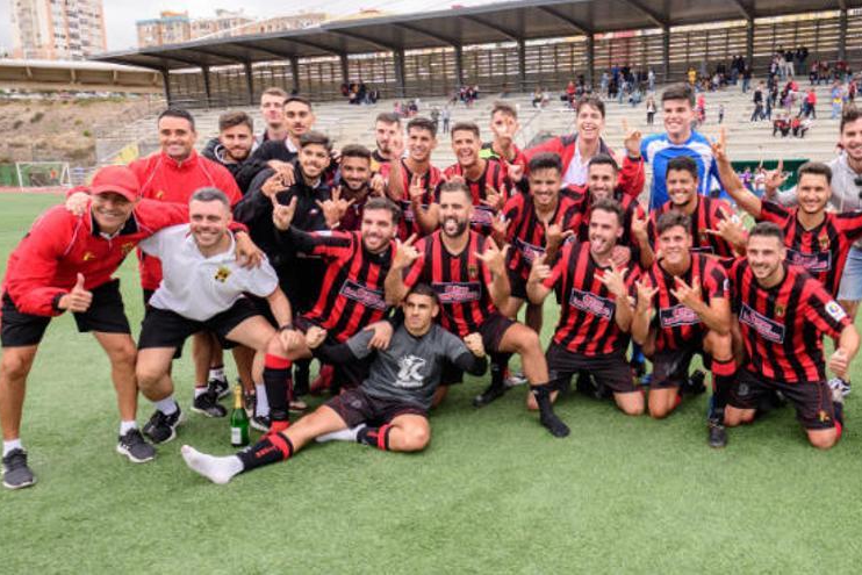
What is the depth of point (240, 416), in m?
3.908
